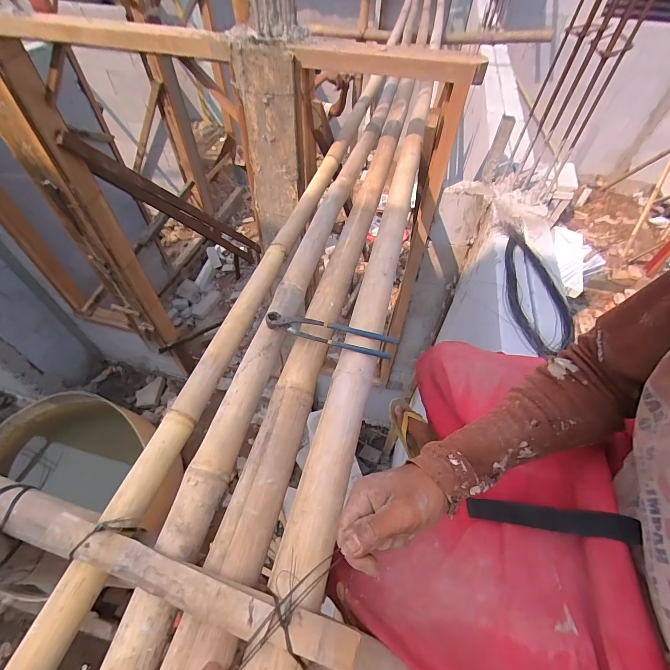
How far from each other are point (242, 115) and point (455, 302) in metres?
0.939

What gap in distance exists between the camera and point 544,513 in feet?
1.245

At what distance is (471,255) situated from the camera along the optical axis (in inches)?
46.06

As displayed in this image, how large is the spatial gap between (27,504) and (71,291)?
234.9 cm

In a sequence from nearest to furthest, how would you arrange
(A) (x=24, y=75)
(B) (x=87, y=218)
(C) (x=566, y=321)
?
(C) (x=566, y=321)
(A) (x=24, y=75)
(B) (x=87, y=218)

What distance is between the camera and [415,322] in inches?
62.97

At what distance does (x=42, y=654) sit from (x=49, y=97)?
164.8 cm

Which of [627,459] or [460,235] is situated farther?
[460,235]

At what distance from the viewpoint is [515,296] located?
788 mm

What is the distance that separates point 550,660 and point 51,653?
50.5 centimetres

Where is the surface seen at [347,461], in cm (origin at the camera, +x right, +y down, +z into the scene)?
(1.6, 16.5, 44.5)

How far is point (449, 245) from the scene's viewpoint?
124.4 cm

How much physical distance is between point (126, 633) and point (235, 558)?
121 millimetres

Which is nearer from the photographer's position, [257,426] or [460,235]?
[460,235]

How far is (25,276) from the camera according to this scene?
2193mm

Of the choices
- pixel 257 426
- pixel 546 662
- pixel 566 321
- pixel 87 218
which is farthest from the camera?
pixel 257 426

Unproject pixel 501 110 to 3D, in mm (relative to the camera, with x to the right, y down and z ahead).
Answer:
(854, -1151, 1745)

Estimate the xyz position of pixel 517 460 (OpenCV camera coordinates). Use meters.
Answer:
(0.182, 0.124, 0.339)

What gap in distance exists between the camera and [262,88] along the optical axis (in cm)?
96.1

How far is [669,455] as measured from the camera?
25.3 centimetres

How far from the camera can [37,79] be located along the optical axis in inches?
47.48

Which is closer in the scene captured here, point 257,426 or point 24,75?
point 24,75

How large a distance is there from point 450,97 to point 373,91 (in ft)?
2.614
